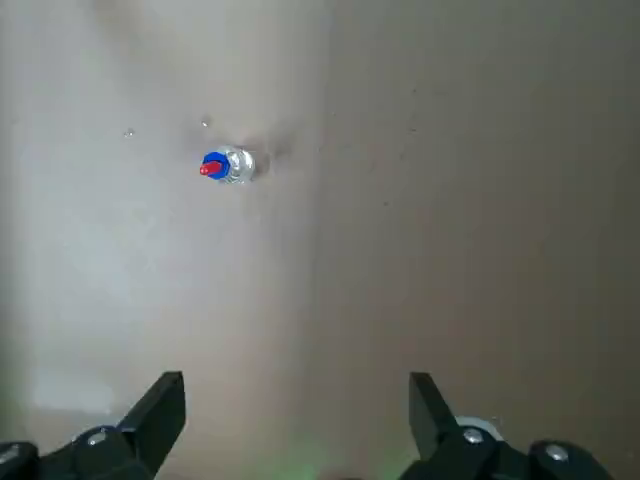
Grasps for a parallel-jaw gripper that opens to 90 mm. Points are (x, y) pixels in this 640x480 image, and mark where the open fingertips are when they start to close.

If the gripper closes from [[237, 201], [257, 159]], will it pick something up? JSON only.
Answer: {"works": false, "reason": "misses"}

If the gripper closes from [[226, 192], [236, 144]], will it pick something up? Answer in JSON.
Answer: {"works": true}

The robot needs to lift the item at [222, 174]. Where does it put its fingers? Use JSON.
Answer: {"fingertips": [[225, 186], [226, 145]]}

